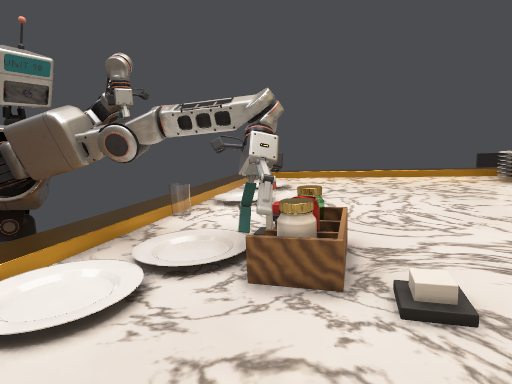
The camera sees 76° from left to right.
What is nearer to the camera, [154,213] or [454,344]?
[454,344]

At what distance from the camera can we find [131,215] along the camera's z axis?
3.191ft

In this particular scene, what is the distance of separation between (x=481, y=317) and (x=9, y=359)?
0.589 m

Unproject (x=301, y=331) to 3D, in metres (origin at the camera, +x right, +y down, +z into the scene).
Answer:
(0.058, 0.177, 0.414)

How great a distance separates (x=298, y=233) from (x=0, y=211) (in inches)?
40.24

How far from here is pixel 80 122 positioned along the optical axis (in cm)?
79.1

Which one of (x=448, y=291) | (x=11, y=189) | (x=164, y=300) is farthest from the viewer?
(x=11, y=189)

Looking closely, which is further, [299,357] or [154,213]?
[154,213]

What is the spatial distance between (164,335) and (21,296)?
0.967 feet

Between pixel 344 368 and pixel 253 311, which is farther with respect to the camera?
pixel 253 311

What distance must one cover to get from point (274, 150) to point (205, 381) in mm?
422

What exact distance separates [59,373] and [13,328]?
11.5 centimetres

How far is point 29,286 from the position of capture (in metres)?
0.565

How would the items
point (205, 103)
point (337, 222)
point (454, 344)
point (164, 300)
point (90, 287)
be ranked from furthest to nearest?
1. point (205, 103)
2. point (337, 222)
3. point (90, 287)
4. point (164, 300)
5. point (454, 344)

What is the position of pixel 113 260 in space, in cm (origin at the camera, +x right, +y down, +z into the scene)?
(-28.3, 13.6, 64.8)

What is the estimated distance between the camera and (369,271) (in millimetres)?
591

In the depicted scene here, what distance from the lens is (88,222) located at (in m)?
0.903

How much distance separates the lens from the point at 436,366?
1.120 ft

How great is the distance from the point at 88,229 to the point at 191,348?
56.4cm

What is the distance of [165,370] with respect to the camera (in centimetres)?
35.3

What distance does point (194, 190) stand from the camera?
1.452 m

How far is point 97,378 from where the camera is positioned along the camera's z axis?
34.5 cm

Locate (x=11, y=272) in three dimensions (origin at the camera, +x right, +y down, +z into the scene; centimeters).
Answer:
(-45.9, 15.1, 61.2)
